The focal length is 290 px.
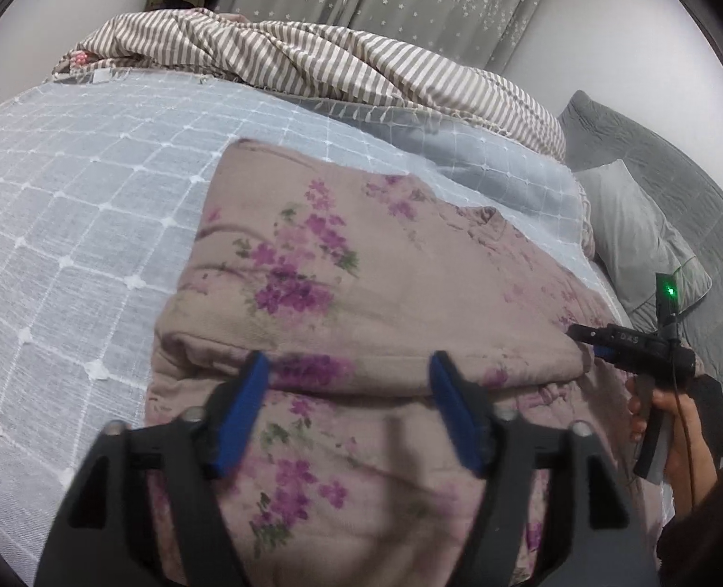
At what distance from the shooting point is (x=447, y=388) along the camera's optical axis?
9.6 centimetres

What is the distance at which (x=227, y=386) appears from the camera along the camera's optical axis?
0.085m

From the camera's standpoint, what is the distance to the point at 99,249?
0.149m

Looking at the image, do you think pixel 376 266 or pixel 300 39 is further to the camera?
pixel 300 39

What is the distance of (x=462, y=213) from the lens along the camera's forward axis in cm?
41.8

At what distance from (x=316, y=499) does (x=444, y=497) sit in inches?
2.50

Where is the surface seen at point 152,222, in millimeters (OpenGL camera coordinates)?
(-168, 56, -186)

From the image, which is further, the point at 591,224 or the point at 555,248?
the point at 591,224

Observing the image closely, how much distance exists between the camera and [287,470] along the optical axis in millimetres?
95

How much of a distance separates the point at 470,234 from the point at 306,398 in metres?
0.315

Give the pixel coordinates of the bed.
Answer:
(75, 221)

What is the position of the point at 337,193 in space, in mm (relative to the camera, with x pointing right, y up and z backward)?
(-17, 73, -204)

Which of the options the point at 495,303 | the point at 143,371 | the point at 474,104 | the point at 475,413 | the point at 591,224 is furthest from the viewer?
the point at 591,224

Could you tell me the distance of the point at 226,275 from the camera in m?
0.126

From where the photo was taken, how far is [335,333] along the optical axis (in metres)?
0.131

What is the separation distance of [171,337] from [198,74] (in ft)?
2.240

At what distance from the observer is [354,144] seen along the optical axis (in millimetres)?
446

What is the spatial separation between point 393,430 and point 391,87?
617 mm
